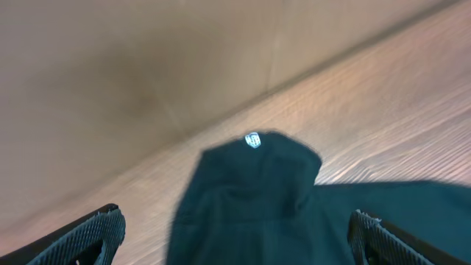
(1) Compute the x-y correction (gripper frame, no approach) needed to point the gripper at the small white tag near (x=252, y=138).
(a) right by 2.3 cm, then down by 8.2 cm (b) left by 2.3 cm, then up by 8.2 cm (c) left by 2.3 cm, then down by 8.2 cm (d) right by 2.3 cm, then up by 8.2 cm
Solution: (a) right by 2.3 cm, then down by 8.2 cm
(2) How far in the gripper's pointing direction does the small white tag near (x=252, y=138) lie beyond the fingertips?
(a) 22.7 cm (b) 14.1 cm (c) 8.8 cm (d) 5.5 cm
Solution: (a) 22.7 cm
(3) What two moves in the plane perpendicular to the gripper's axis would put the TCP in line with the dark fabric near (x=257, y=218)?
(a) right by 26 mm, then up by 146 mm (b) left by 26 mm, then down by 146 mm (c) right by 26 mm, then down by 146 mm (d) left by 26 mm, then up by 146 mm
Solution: (c) right by 26 mm, then down by 146 mm
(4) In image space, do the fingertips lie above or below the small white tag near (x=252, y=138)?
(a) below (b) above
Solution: (a) below
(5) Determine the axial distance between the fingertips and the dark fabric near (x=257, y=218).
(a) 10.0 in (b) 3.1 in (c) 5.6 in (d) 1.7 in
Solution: (c) 5.6 in
